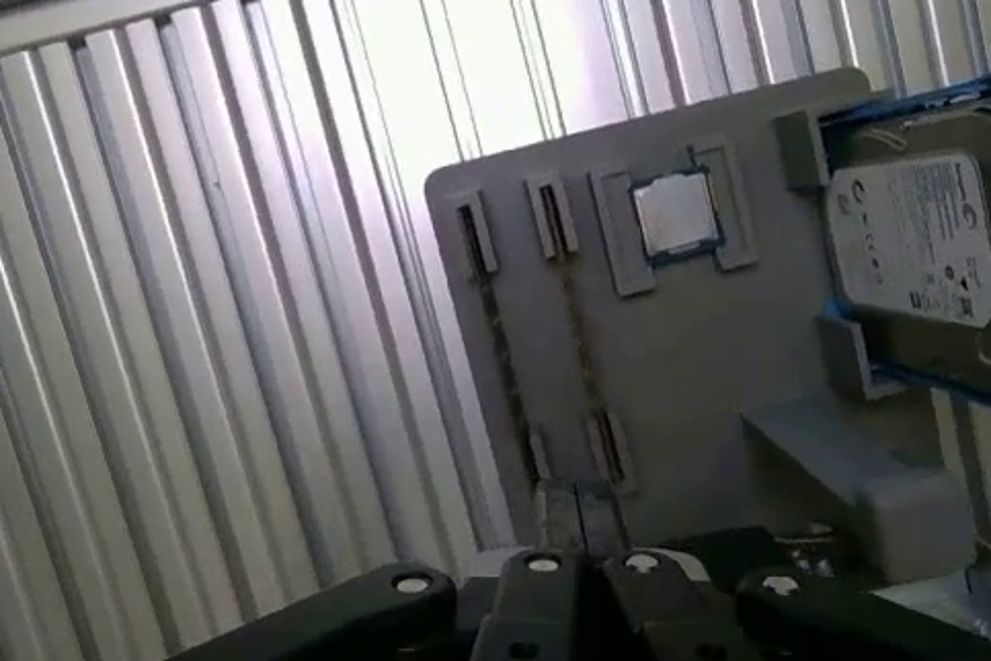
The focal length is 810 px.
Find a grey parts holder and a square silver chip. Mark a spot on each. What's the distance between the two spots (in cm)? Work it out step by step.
Grey parts holder: at (639, 271), depth ~ 35.7 cm
Square silver chip: at (674, 204), depth ~ 35.2 cm
Offset in the image plane ~ 3.3 cm
Depth offset = 35.7 - 35.2 = 0.5 cm
Straight-line distance = sqrt(offset in the image plane**2 + depth offset**2) = sqrt(3.3**2 + 0.5**2) = 3.3 cm
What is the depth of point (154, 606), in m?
0.385
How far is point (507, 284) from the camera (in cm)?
36.4
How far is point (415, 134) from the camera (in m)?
0.365
